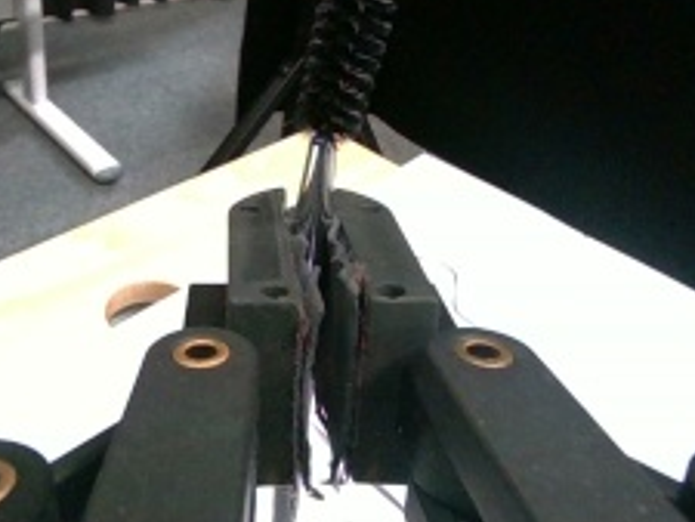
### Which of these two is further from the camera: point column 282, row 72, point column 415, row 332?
point column 282, row 72

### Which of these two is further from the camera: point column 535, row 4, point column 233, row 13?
point column 233, row 13

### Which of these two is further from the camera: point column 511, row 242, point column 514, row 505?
point column 511, row 242

